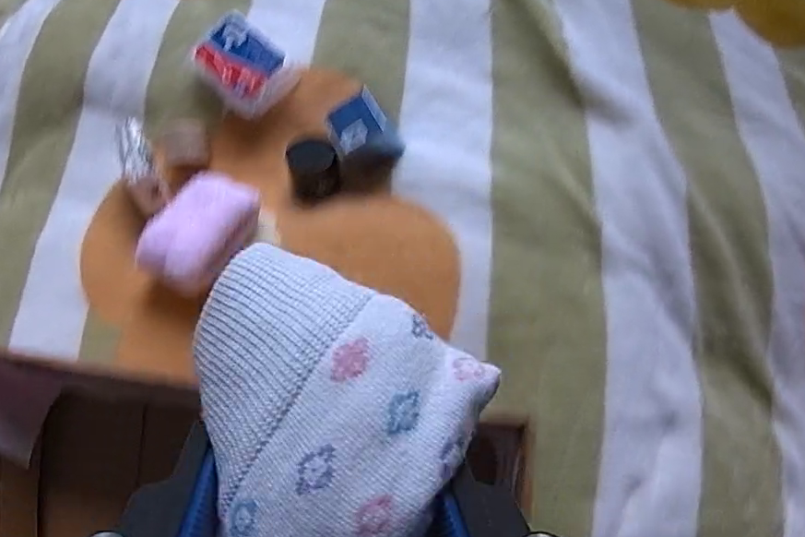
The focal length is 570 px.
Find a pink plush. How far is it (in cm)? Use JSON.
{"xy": [207, 222], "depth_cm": 33.9}
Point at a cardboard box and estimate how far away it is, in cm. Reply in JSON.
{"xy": [42, 447], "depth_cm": 34.1}
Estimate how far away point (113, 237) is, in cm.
39.2
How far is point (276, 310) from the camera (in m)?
0.119
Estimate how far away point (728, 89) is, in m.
0.324
